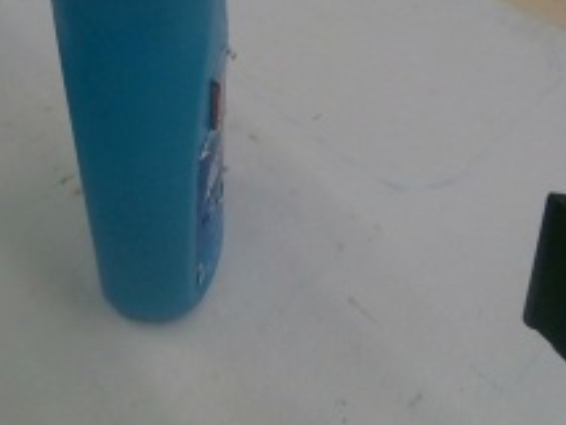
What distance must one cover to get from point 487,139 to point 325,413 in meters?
0.178

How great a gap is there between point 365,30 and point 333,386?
0.777ft

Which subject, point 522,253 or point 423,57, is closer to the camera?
point 522,253

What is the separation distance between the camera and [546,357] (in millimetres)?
249

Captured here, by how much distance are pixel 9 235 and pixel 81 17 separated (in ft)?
0.511

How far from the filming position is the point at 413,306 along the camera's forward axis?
10.02 inches

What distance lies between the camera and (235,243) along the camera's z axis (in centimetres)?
26.2

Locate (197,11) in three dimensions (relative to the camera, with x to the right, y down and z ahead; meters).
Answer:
(-0.020, -0.047, 0.131)

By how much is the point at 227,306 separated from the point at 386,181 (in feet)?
0.350

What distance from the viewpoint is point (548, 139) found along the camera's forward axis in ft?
1.082

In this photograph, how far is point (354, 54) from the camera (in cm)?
35.9

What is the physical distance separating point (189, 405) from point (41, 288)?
8.0 cm

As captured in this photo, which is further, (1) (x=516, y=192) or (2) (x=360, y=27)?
(2) (x=360, y=27)

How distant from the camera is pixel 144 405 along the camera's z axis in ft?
0.696

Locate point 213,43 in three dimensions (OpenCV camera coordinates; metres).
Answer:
(-0.018, -0.043, 0.145)

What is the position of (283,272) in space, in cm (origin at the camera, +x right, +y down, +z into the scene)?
(-0.1, 2.6, 25.7)

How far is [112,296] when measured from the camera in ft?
0.714

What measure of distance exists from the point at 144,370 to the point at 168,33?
13.9 centimetres

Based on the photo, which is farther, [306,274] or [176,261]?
[306,274]

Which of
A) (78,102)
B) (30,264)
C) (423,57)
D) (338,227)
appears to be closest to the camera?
(78,102)

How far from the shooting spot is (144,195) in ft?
0.554

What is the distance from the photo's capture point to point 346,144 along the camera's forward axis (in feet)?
1.017

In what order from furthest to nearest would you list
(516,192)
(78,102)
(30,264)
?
(516,192)
(30,264)
(78,102)
